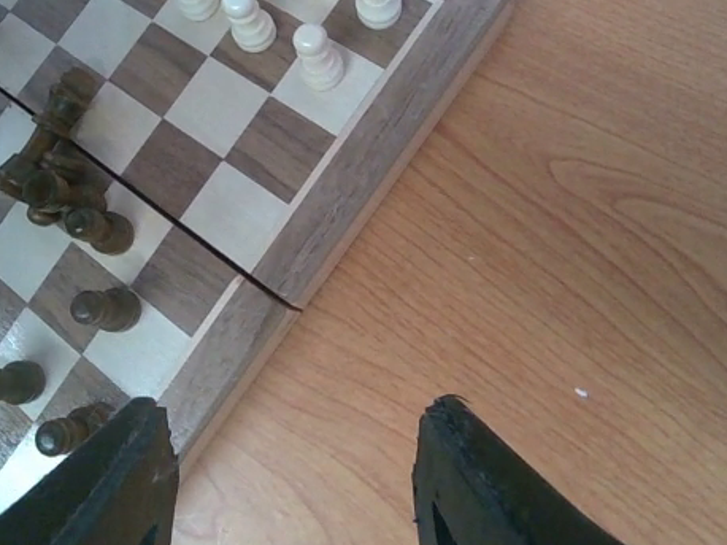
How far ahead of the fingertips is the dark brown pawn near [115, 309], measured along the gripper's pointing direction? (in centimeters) 10 cm along the approach axis.
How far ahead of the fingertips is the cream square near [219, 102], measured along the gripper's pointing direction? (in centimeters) 16 cm along the approach axis.
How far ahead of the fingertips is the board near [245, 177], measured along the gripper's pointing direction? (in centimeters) 14 cm along the approach axis.
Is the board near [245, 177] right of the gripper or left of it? left
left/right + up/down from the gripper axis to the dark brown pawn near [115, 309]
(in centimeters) Shift 6 cm to the left and 5 cm down.
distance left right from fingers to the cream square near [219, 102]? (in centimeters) It's 3 cm to the left.
